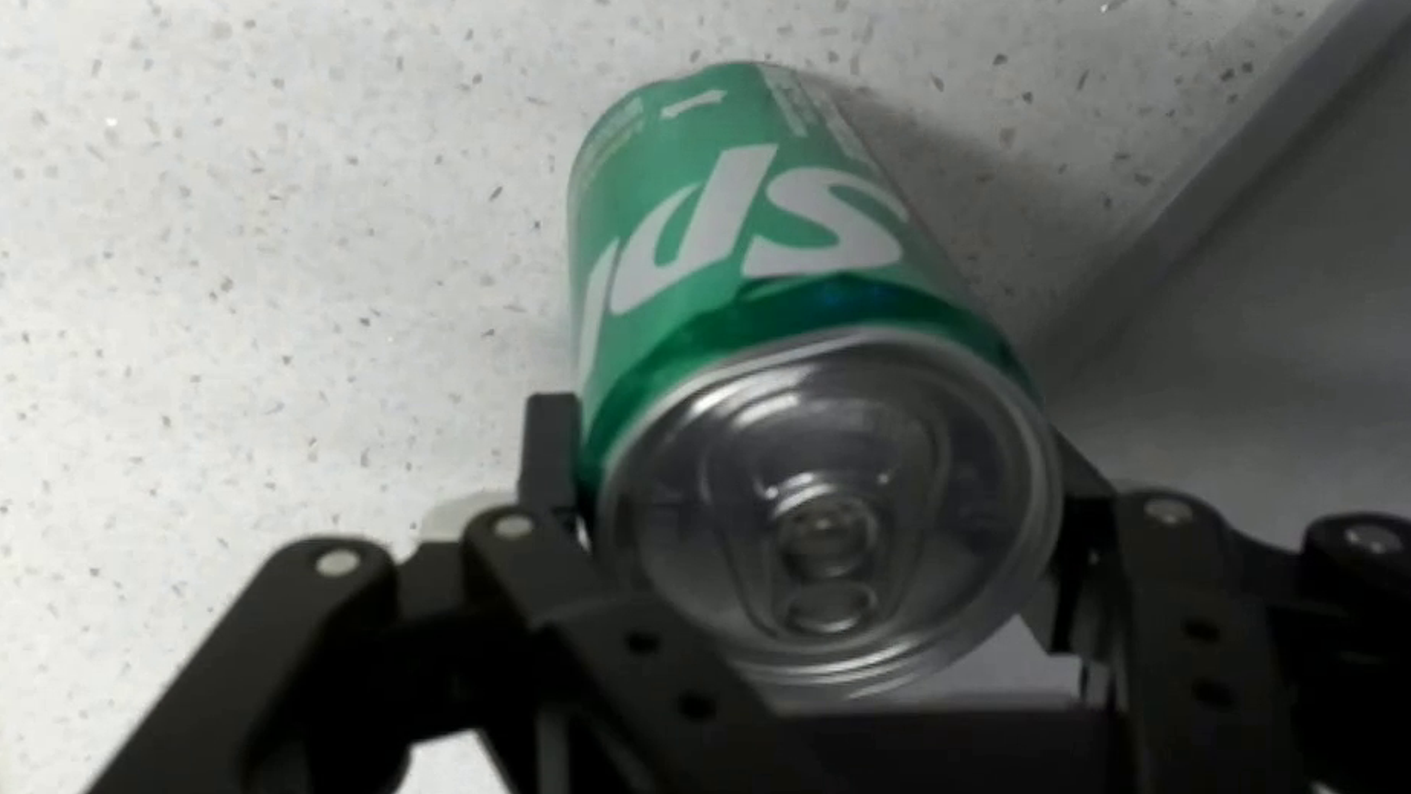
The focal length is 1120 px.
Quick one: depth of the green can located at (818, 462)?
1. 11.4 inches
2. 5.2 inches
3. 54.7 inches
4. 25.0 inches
2
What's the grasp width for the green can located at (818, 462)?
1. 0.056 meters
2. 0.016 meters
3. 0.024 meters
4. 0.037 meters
1
